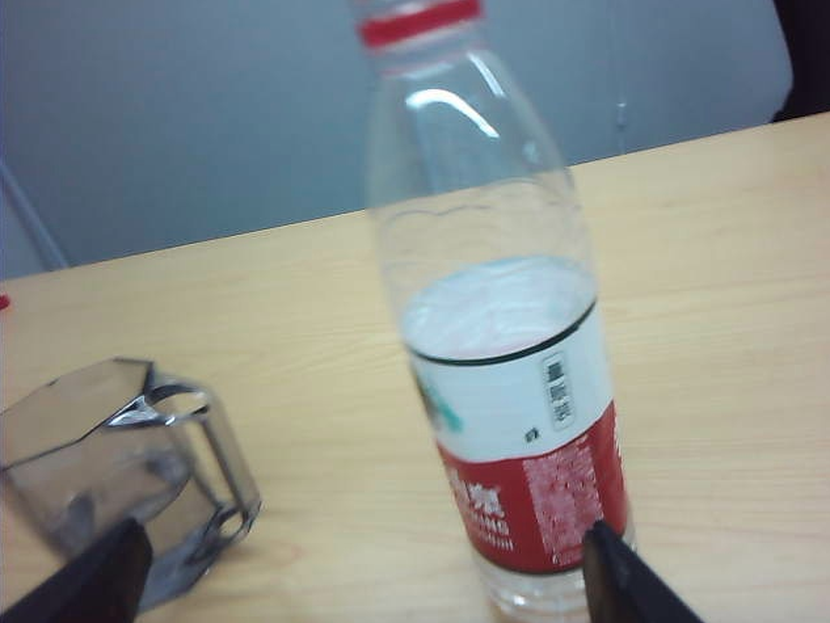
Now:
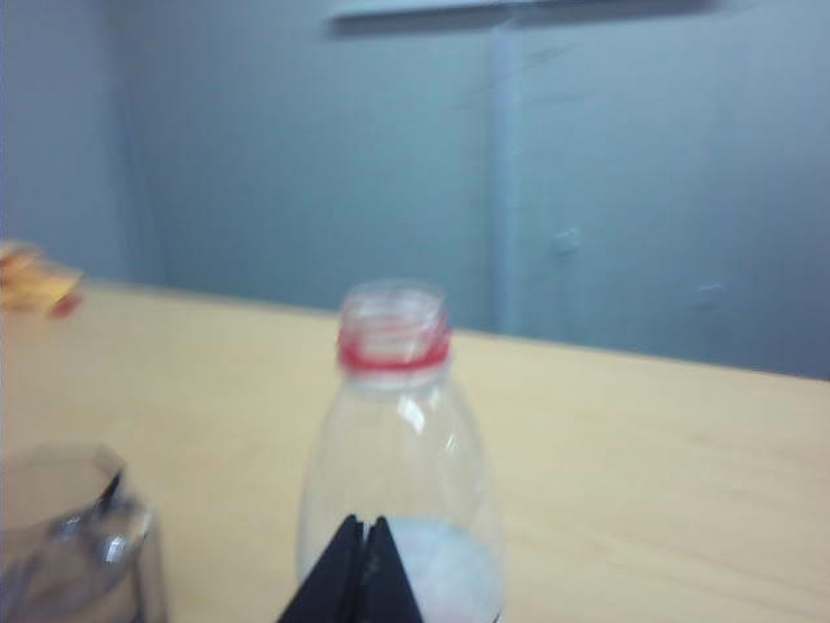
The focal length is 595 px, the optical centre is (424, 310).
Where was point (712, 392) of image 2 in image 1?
[666, 167]
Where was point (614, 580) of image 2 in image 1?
[642, 329]
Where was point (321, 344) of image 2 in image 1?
[279, 253]
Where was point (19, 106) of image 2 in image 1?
out of view
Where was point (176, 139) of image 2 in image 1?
[35, 124]
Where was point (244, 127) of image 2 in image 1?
[103, 88]
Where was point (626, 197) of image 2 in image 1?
[518, 41]
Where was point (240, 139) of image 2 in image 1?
[104, 102]
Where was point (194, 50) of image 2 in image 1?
[19, 20]
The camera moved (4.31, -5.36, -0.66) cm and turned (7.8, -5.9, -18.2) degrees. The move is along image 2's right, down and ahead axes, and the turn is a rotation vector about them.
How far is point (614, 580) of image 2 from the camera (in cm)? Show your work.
In image 1: (642, 329)
Lens distortion: small
Without the rotation = (642, 329) rotated by (-7.8, 5.9, 18.2) degrees = (688, 495)
Parallax in y = 495 - 580 = -85 px
Pixels from centre = 495 - 310 = 185 px
Depth = (focal length * move down - pixels from centre * move ahead) / parallax = (595 * (-5.36) - 185 * (-0.66)) / (-85) = (-3189.2 - (-122.1)) / (-85) = -3067.1 / (-85) = 36.1 cm
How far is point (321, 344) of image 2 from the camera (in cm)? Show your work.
In image 1: (279, 253)
Lens distortion: small
Without the rotation = (279, 253) rotated by (-7.8, 5.9, 18.2) degrees = (354, 301)
Parallax in y = 301 - 344 = -43 px
Pixels from centre = 301 - 310 = -9 px
Depth = (focal length * move down - pixels from centre * move ahead) / parallax = (595 * (-5.36) - (-9) * (-0.66)) / (-43) = (-3189.2 - 5.94) / (-43) = -3195.14 / (-43) = 74.3 cm
